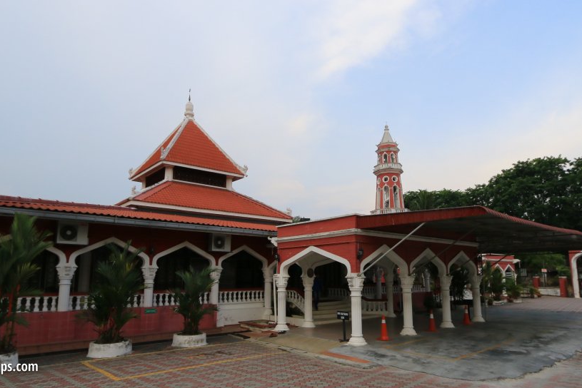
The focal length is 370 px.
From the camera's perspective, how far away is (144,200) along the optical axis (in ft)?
55.2

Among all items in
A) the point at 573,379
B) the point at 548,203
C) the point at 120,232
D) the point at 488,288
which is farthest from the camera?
the point at 548,203

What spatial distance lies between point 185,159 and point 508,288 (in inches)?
963

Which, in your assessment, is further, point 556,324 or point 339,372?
point 556,324

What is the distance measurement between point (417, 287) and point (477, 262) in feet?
17.0

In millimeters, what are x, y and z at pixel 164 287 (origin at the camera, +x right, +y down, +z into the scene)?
(-4876, 3622, 14006)

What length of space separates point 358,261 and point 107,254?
9.02 metres

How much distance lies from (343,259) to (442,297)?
5460 mm

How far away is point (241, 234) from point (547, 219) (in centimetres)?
4854

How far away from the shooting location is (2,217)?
408 inches

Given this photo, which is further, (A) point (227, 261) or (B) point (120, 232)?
(A) point (227, 261)

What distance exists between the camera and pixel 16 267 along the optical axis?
8494 millimetres

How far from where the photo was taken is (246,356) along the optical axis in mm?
9927

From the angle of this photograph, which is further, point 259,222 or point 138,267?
point 259,222

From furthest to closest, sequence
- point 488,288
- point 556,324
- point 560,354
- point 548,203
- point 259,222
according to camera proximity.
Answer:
point 548,203 → point 488,288 → point 259,222 → point 556,324 → point 560,354

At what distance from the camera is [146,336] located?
39.9ft

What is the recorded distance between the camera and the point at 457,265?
630 inches

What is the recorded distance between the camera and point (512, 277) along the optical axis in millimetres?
32405

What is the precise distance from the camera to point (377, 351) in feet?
32.9

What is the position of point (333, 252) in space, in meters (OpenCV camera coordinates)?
(1.39, 1.96, 12.11)

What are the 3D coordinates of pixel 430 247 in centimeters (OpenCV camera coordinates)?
(517, 204, 1381)

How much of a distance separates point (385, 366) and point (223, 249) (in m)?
7.78

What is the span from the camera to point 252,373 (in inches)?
324
